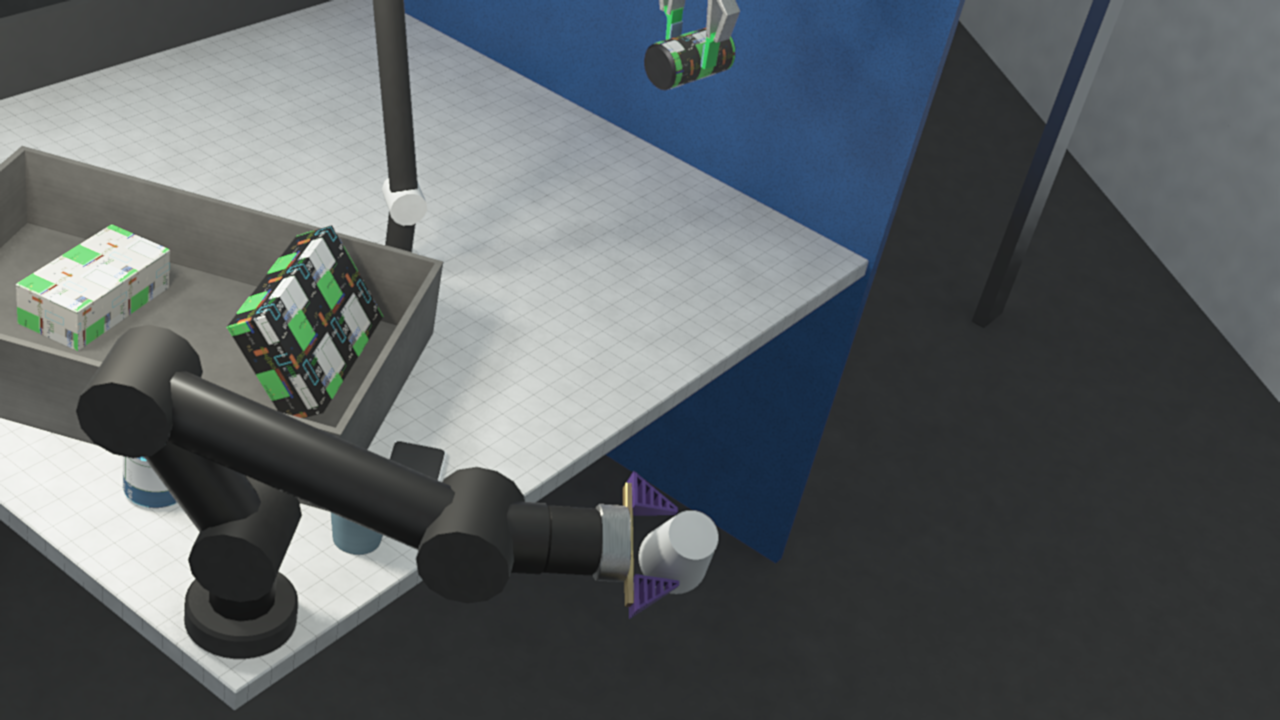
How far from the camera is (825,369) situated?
9.075 ft

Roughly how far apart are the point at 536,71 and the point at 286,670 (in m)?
1.455

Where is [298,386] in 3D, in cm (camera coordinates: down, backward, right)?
(3.2, -198.5, -41.9)

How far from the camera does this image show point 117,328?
2.111 metres

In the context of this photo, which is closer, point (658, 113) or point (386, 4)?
point (386, 4)

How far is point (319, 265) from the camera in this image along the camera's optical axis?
207.2cm

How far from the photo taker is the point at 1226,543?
3325mm

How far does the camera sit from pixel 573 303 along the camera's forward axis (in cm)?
236.5

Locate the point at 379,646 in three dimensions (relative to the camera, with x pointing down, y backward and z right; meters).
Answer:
(0.471, -2.659, -0.428)

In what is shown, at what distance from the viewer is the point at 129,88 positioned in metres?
2.620

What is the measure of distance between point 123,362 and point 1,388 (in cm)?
44.8

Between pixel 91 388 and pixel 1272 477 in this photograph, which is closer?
pixel 91 388

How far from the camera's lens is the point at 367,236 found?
2404mm

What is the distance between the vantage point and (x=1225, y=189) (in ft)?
13.169

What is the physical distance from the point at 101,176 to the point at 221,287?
0.217 m

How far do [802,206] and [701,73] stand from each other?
0.472m

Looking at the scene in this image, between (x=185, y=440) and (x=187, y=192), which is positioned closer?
(x=185, y=440)
